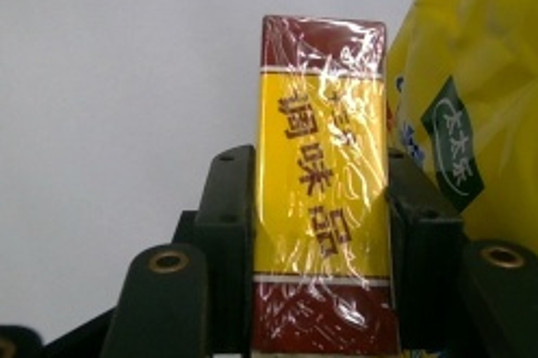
* **the yellow seasoning pouch at pixel 322,257 width (centimetres):** 2.4
* **depth of the yellow seasoning pouch at pixel 322,257 (centimetres):** 8.3
* **length estimate for the yellow seasoning pouch at pixel 322,257 (centimetres):** 6.2
